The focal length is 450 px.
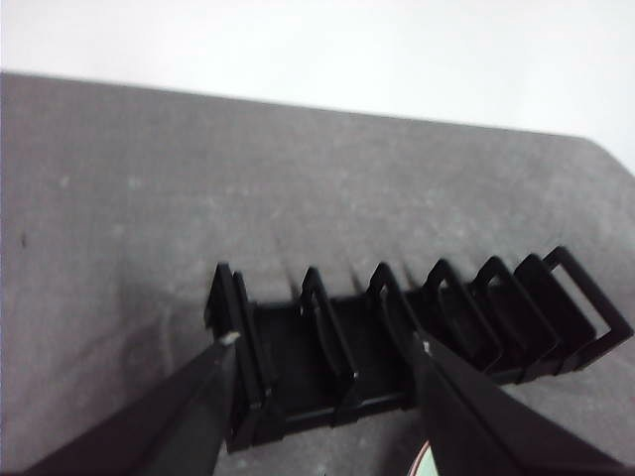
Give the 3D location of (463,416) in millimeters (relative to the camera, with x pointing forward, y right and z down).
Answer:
(86, 26, 34)

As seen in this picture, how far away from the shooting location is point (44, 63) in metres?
0.55

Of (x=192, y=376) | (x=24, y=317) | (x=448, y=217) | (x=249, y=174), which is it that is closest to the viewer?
(x=192, y=376)

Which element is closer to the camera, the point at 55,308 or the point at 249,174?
the point at 55,308

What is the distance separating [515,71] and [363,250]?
498mm

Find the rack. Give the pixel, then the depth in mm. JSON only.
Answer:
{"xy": [397, 338], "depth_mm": 416}

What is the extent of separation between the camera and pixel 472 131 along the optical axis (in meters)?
0.84

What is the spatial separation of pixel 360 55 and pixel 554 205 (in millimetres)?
397

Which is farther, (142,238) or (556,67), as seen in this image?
(556,67)

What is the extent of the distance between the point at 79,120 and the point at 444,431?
0.56m

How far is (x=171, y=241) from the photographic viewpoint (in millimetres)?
446

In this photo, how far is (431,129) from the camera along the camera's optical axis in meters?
0.80

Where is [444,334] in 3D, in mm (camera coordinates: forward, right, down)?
(458, 120, 97)

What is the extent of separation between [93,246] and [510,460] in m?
0.42

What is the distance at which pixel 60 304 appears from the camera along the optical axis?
36.7cm

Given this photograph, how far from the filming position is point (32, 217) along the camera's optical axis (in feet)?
1.36

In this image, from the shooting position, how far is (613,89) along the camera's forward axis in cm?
90.6

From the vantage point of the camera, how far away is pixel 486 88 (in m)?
0.80
